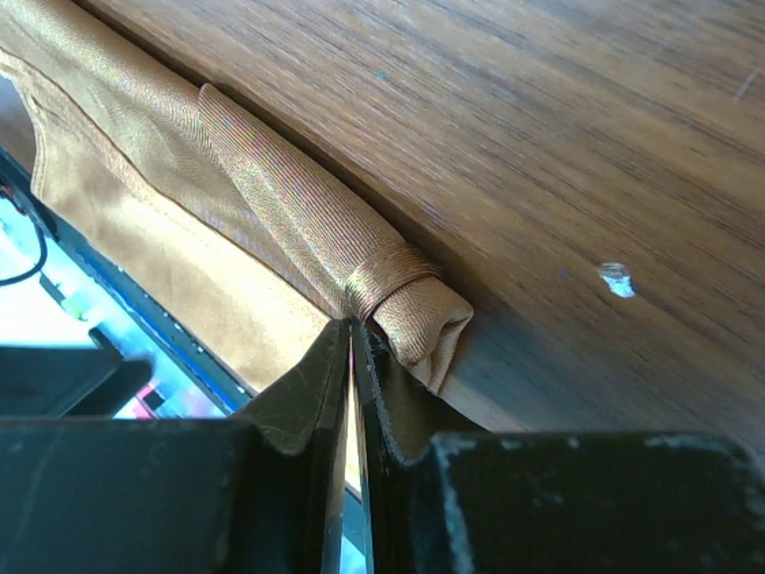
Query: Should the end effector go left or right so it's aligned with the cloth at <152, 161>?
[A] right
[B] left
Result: [B]
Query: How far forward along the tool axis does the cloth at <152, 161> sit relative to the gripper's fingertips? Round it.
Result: 6cm
